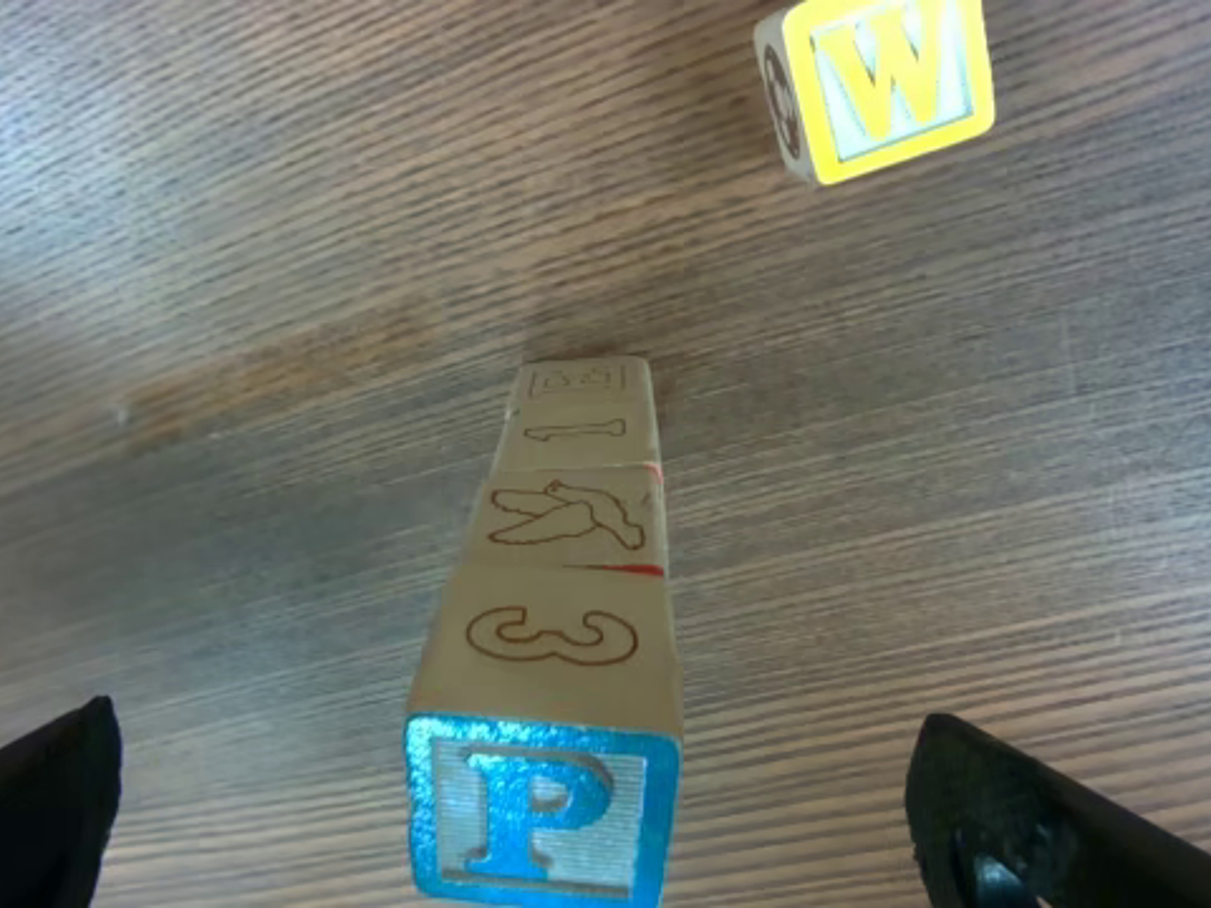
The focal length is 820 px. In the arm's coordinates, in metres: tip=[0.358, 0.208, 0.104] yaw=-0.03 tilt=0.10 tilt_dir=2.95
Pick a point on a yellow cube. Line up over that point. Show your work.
Yellow cube: pixel (871, 64)
Where the gripper would land: (512, 752)
Offset right in the image: about 0.051 m
Offset up in the image: about 0.076 m
Image right, in the arm's axes = (cos(yaw), sin(yaw)) = (cos(-0.03), sin(-0.03)) = (1.000, -0.030)
Image up, in the arm's axes = (-sin(yaw), cos(yaw)) = (0.030, 1.000)
Move = offset right * image right + offset up * image up = 0.051 * (1.000, -0.030) + 0.076 * (0.030, 1.000) = (0.053, 0.074) m
Target = tip + move = (0.358, 0.208) + (0.053, 0.074) = (0.411, 0.282) m
Length of the move = sqrt(0.053^2 + 0.074^2) = 0.091 m
Lined up to begin with (within 0.02 m)? 0.091 >= 0.02, so no
